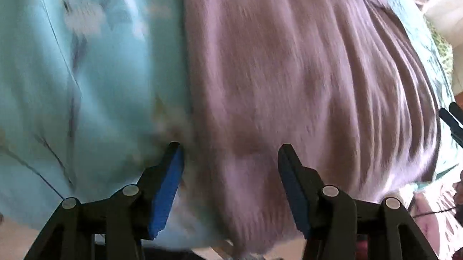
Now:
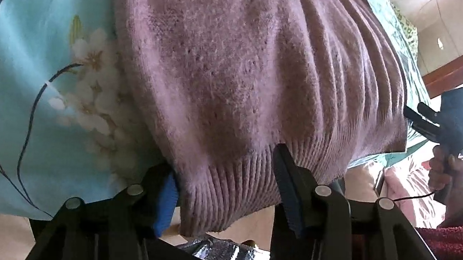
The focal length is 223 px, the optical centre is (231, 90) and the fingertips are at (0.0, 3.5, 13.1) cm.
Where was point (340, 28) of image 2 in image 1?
[381, 75]
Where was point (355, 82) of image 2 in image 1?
[391, 128]
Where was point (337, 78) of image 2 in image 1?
[376, 125]
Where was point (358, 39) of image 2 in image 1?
[396, 81]
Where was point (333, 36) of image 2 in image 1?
[375, 87]
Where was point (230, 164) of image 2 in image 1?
[279, 205]
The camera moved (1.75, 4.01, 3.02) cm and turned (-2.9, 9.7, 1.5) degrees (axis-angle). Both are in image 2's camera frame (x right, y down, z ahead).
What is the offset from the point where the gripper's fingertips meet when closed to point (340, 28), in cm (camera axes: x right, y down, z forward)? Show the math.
Same point in image 1: (381, 75)
Lens distortion: too large to triangulate
Estimated depth: about 23.5 cm
Right of the camera: about 13.0 cm
Down from the camera: about -7.4 cm
Offset = (right, down, depth) - fingertips = (13.0, -7.4, 23.5) - (0.0, 3.5, 13.1) = (13.0, -10.9, 10.4) cm
Between the fingers? no
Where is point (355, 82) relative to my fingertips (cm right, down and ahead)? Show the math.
Same point in image 1: (391, 128)
Lens distortion: too large to triangulate
Estimated depth: about 20.8 cm
Right of the camera: about 13.1 cm
Down from the camera: about -0.8 cm
Offset = (right, down, depth) - fingertips = (13.1, -0.8, 20.8) - (0.0, 3.5, 13.1) = (13.1, -4.3, 7.7) cm
Between the fingers? no
